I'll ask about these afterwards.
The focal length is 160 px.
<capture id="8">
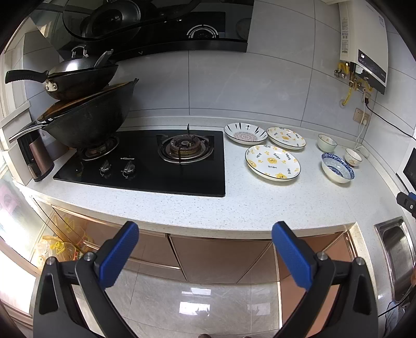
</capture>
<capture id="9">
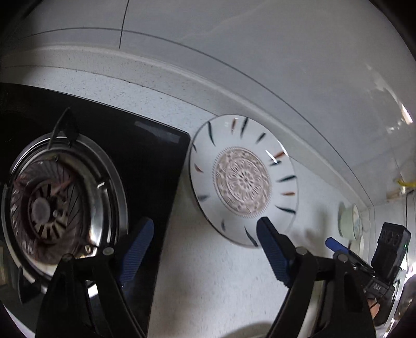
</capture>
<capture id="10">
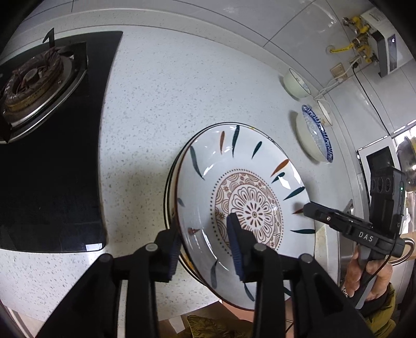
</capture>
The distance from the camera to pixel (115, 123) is 6.2 inches.
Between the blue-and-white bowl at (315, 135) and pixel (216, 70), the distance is 13.6 inches.
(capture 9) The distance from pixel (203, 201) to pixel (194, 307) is 5.3 inches.
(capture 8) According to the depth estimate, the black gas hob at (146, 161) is 20.6 inches from the camera.
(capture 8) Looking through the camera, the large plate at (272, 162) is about 20.7 inches away.
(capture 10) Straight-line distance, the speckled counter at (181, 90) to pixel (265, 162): 6.4 inches.
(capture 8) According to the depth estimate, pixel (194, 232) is 14.0 inches from the camera.
